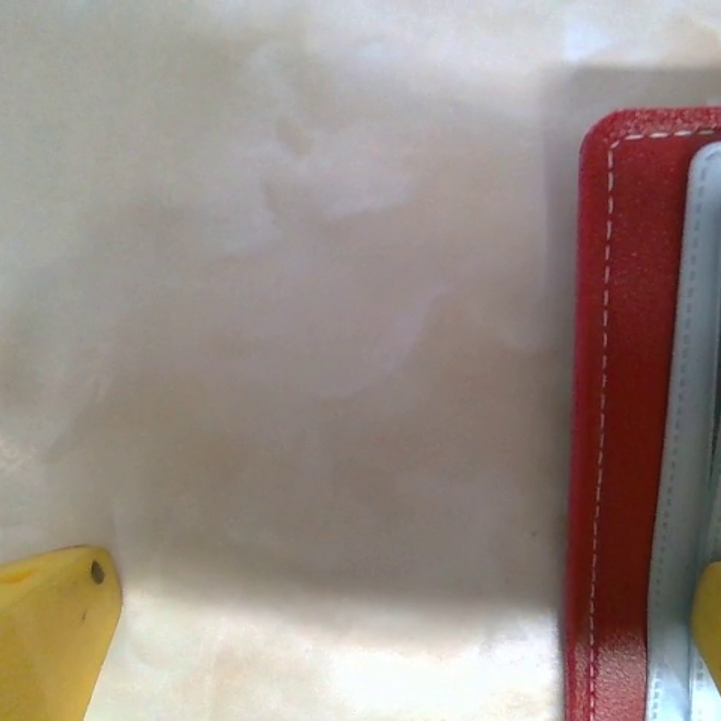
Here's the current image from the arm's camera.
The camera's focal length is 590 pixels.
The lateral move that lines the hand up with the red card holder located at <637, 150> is 28 millimetres to the right.
